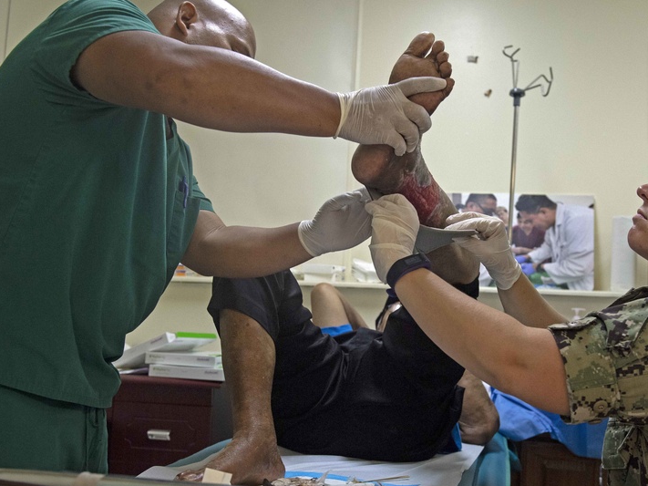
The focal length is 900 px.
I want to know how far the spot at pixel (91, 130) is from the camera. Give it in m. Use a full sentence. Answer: The camera sees the spot at pixel (91, 130) at a depth of 1.38 m.
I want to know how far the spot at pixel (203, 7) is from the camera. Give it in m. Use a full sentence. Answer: The camera sees the spot at pixel (203, 7) at a depth of 1.62 m.
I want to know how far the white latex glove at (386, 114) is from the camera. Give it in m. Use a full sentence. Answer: The camera sees the white latex glove at (386, 114) at a depth of 1.44 m.
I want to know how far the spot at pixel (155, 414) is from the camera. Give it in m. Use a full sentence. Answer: The camera sees the spot at pixel (155, 414) at a depth of 2.53 m.
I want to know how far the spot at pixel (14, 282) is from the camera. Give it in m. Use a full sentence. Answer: The camera sees the spot at pixel (14, 282) at a depth of 1.34 m.
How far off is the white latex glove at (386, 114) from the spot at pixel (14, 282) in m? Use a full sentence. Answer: The 3D distance between the spot at pixel (14, 282) and the white latex glove at (386, 114) comes to 0.62 m.
